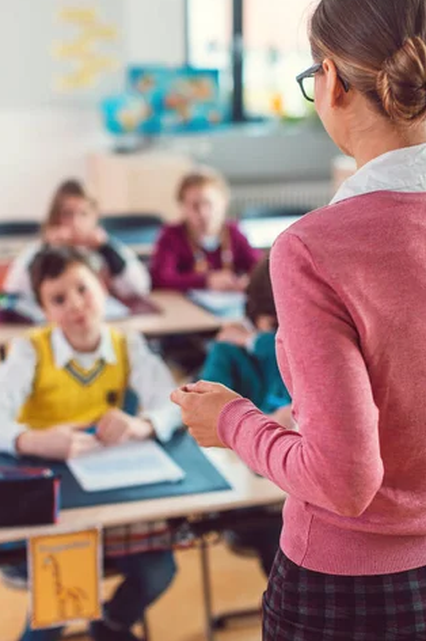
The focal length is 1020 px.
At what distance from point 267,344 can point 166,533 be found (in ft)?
1.68

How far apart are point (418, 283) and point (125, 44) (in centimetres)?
532

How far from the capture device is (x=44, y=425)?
2.48m

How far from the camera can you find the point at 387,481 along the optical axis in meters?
1.10

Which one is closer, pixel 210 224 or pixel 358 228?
pixel 358 228

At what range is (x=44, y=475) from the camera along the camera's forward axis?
6.06ft

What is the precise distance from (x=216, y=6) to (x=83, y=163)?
4.21 feet

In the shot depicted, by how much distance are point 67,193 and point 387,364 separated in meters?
3.20

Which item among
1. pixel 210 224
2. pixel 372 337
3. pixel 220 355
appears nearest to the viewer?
pixel 372 337

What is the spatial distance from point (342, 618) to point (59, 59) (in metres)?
5.26

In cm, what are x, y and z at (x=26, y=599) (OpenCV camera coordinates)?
(-55, 82, 301)

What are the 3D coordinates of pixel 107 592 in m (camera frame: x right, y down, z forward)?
(-0.31, 0.79, 2.99)

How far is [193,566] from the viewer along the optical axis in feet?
10.6

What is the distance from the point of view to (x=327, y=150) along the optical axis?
21.6 ft

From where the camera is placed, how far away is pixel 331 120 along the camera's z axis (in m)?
1.09

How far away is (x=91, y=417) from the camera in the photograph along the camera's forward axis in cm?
250

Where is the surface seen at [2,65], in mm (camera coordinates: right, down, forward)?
(-1207, -1455, 5857)

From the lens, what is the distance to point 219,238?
4286 millimetres

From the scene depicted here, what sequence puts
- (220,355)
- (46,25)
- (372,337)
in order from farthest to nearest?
(46,25) → (220,355) → (372,337)

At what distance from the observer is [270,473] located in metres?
1.11

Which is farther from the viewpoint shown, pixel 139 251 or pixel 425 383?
pixel 139 251

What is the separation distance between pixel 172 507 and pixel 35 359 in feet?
2.20
